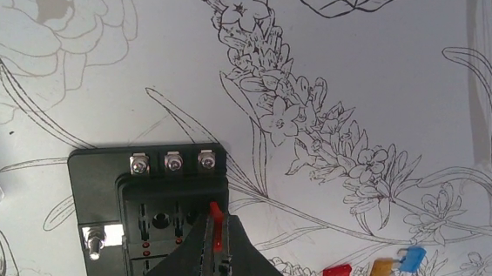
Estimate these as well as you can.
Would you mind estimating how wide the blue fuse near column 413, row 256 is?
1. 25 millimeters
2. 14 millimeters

2. 14 millimeters

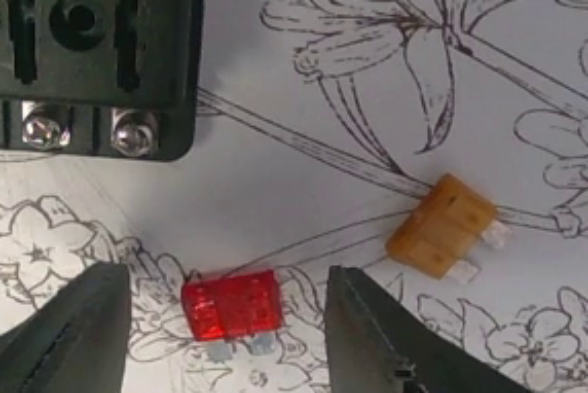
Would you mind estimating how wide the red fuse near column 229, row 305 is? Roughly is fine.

12 millimeters

